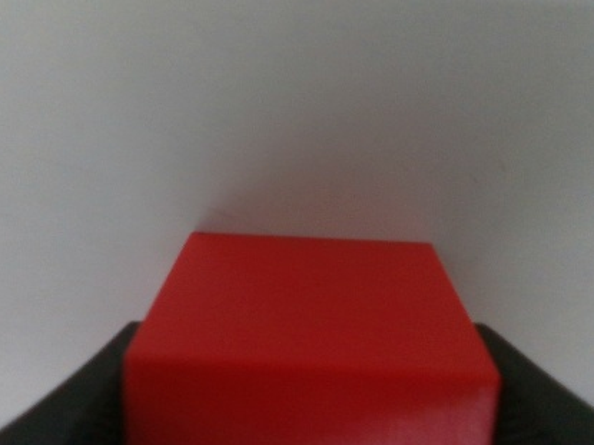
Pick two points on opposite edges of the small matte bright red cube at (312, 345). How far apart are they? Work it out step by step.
Physical size: about 5.0 cm
Endpoints: (130, 345), (483, 345)
Apparent size = 483 - 130 = 353 px
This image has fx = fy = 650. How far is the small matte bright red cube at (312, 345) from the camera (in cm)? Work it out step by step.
Distance = focal length * physical size / apparent size = 650 * 5.0 / 353 = 9.2 cm
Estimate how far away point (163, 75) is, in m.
0.12
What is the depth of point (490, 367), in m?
0.09
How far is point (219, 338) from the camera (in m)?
0.09
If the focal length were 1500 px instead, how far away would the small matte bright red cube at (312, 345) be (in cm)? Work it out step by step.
Distance = focal length * physical size / apparent size = 1500 * 5.0 / 353 = 21.2 cm
